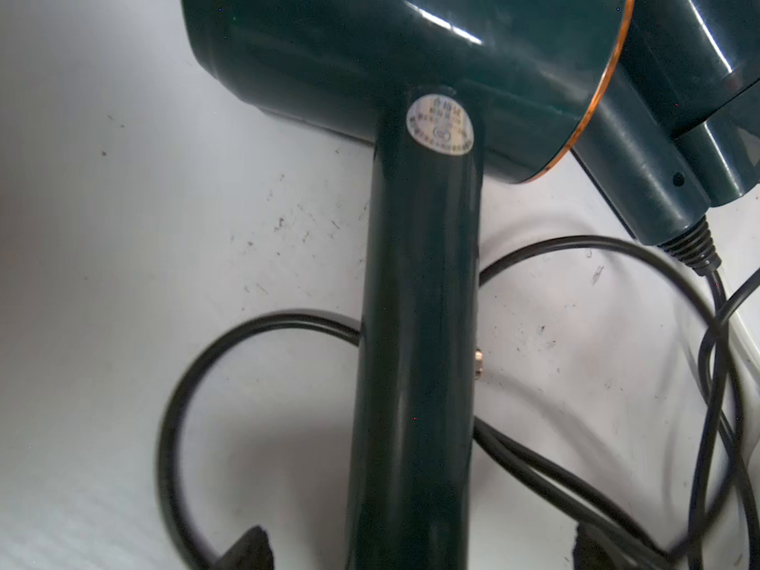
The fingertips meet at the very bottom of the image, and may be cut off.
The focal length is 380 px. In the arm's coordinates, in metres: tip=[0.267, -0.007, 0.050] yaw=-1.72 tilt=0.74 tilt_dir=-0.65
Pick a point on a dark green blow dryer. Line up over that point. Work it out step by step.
Dark green blow dryer: at (475, 85)
Going straight down, the gripper lands at: (419, 544)
Gap right in the image ≈ 0.010 m
Gap up in the image ≈ 0.112 m
Image right, in the arm's axes = (cos(yaw), sin(yaw)) = (cos(-1.72), sin(-1.72)) = (-0.149, -0.989)
Image up, in the arm's axes = (-sin(yaw), cos(yaw)) = (0.989, -0.149)
Move = gap right · image right + gap up · image up = 0.010 · (-0.149, -0.989) + 0.112 · (0.989, -0.149) = (0.109, -0.027) m
New position = tip + move = (0.267, -0.007) + (0.109, -0.027) = (0.376, -0.034) m
Length of the move = √(0.109² + (-0.027)²) = 0.112 m
Lined up to begin with (within 0.02 m)? 0.112 ≥ 0.02, so no
